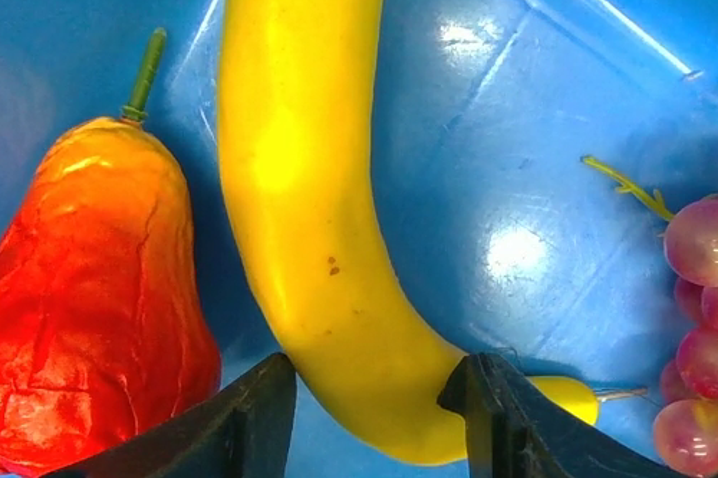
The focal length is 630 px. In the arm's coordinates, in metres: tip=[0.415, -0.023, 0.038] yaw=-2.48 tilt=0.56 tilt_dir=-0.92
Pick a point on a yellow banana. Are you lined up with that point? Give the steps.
Yellow banana: at (375, 361)
Where the gripper would land: (378, 363)
Offset right in the picture ≈ 0.000 m
Offset up in the picture ≈ 0.006 m
Picture right, in the arm's axes = (cos(yaw), sin(yaw)) = (cos(-2.48), sin(-2.48)) = (-0.789, -0.614)
Picture up, in the arm's axes = (-sin(yaw), cos(yaw)) = (0.614, -0.789)
Move = offset right * picture right + offset up * picture up = 0.000 * (-0.789, -0.614) + 0.006 * (0.614, -0.789) = (0.004, -0.005) m
New position = tip + move = (0.415, -0.023) + (0.004, -0.005) = (0.419, -0.028) m
Length of the move = sqrt(0.004^2 + (-0.005)^2) = 0.006 m
Lined up (within 0.02 m)? 0.006 < 0.02, so yes
